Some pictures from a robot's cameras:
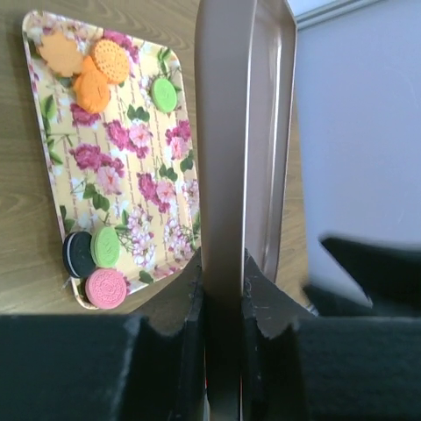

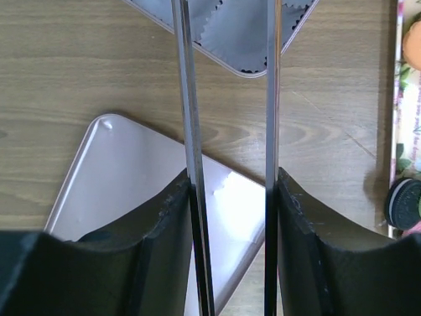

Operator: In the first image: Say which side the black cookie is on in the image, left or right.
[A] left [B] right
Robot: A
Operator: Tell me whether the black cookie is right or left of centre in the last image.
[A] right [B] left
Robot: A
